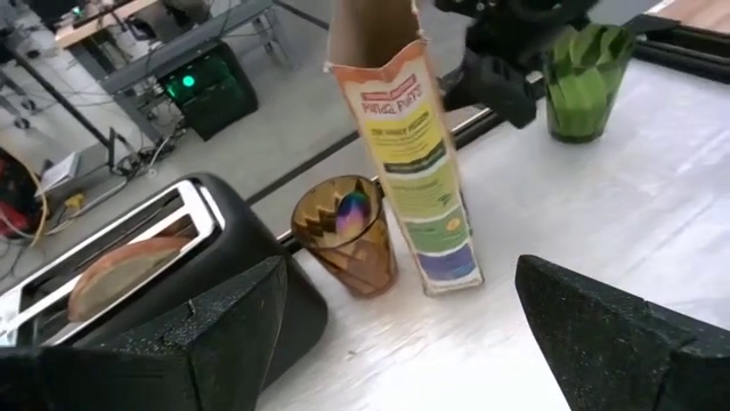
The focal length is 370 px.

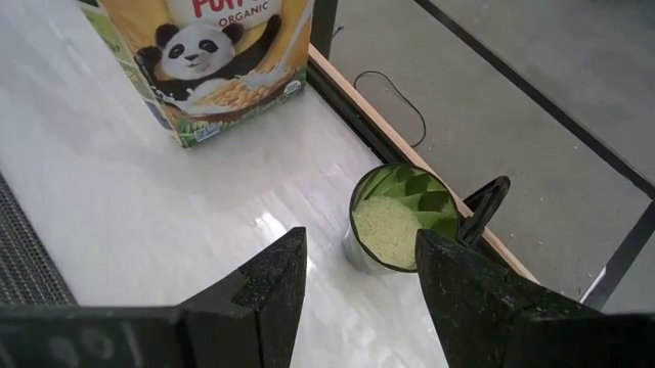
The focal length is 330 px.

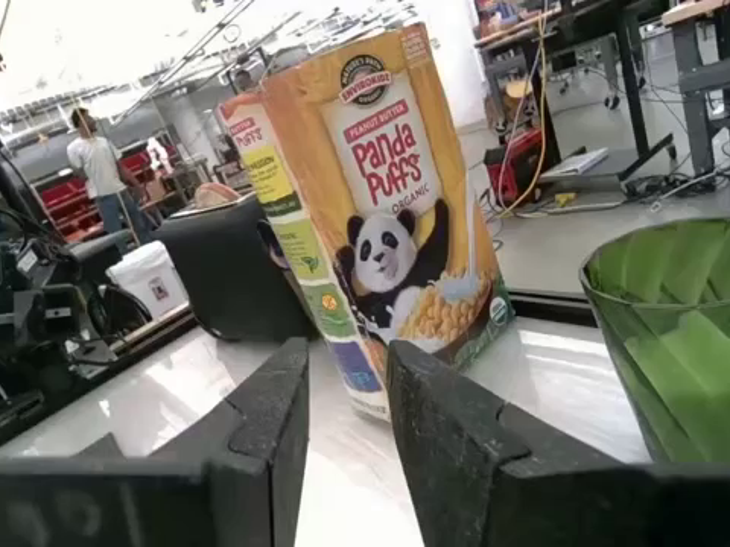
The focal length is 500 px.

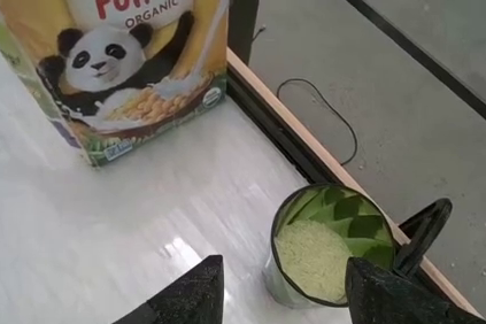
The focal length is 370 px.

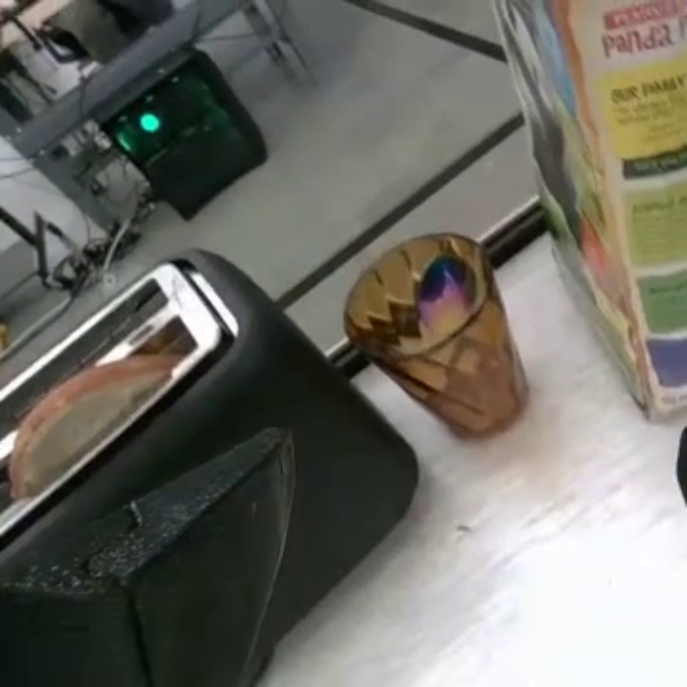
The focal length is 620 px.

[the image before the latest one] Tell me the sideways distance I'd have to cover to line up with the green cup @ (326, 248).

49 millimeters right

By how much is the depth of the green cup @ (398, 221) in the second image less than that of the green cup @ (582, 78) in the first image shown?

95 millimeters

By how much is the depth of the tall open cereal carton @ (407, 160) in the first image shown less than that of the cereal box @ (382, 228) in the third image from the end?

104 millimeters

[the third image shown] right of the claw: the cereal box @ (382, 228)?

Yes

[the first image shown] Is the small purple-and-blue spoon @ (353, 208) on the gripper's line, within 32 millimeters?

No

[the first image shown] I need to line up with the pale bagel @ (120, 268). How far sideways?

180 millimeters left

